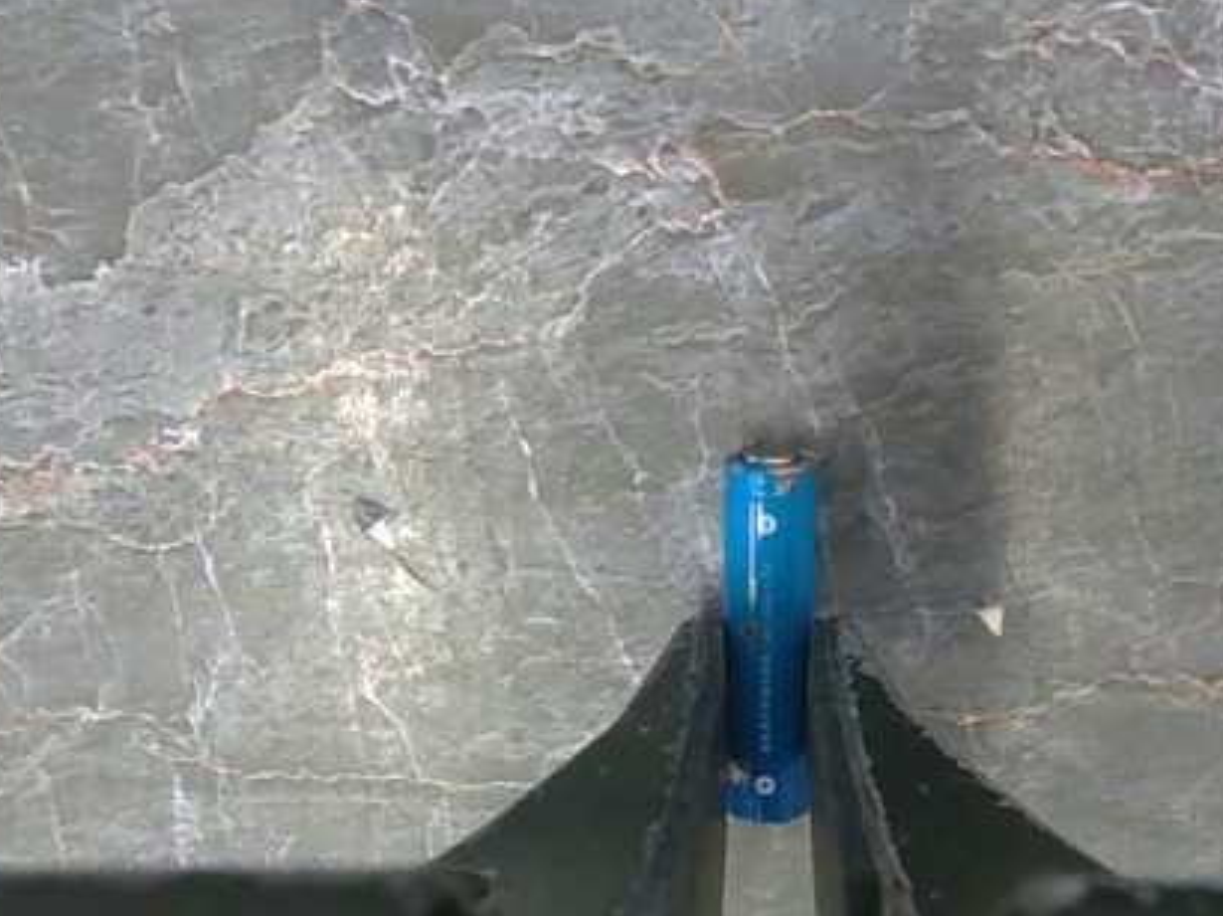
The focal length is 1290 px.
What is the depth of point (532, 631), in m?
0.15
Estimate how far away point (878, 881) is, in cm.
7.6
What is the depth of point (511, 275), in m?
0.14
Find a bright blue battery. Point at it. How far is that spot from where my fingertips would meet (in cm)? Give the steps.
Where the fingertips would meet: at (770, 642), depth: about 15.0 cm
Bright blue battery: at (768, 499), depth: about 13.9 cm
Ahead = object depth - fingertip depth = 13.9 - 15.0 = -1.1 cm
Right of the fingertips: about 0.0 cm
Down from the fingertips: about -1.6 cm
Total distance = sqrt(ahead^2 + right^2 + down^2) = sqrt((-1.1)^2 + 0.0^2 + (-1.6)^2) = 1.9 cm
